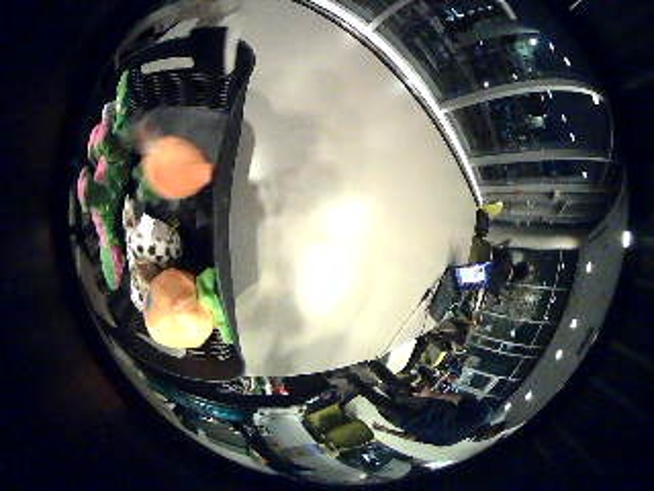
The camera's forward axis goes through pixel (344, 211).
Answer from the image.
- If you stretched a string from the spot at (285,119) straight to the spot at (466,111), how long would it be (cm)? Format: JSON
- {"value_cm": 361.2}
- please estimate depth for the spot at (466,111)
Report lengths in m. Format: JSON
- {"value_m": 2.228}
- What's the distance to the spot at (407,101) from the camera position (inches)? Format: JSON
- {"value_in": 17.7}
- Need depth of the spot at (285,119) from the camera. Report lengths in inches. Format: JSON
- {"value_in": 9.4}
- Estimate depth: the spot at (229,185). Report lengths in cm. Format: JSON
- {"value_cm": 16.5}
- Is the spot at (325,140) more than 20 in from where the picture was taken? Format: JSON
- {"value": false}
